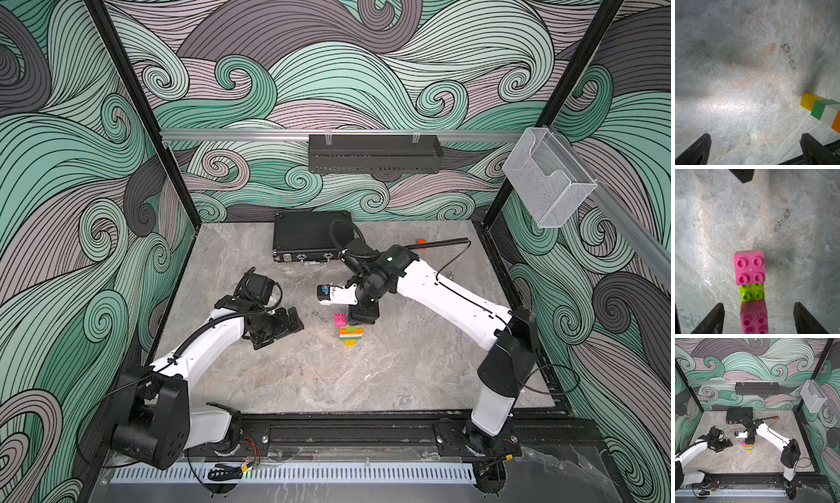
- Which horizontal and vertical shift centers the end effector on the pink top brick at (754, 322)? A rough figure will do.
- left 0.00 meters, down 0.03 meters
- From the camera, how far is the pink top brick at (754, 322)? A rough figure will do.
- 0.12 meters
